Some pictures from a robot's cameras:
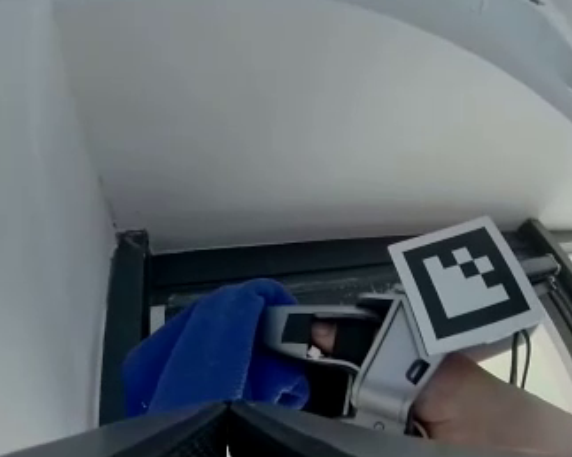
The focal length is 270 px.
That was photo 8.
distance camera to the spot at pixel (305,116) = 25.8 centimetres.
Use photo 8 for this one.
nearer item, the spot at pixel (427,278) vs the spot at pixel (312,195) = The spot at pixel (427,278).
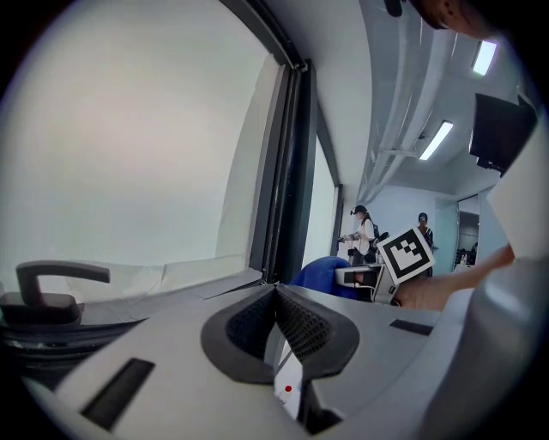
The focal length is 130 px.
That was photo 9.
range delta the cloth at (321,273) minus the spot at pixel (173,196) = 5.0 centimetres.
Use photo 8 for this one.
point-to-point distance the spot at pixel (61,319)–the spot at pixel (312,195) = 28.7 centimetres.
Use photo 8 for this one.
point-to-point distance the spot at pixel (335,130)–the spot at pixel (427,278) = 19.1 centimetres.
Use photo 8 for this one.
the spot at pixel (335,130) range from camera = 27.8 centimetres.
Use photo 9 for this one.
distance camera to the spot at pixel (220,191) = 23.9 centimetres.
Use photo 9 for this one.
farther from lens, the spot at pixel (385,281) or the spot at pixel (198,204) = The spot at pixel (198,204).
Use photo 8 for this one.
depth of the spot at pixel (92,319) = 17.9 centimetres.
